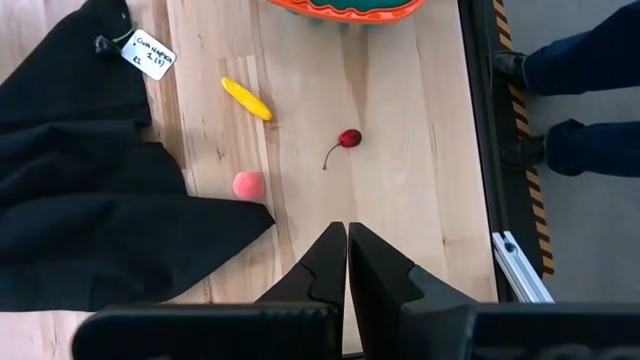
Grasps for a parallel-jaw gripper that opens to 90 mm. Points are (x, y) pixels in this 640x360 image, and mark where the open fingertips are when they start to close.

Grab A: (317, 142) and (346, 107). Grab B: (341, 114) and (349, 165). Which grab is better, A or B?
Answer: B

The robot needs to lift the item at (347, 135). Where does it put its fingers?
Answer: [[348, 121], [350, 157]]

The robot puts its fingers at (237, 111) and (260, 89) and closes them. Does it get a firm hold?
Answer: Yes

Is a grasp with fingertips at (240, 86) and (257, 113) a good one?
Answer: No

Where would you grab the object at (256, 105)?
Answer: [[236, 113], [259, 86]]

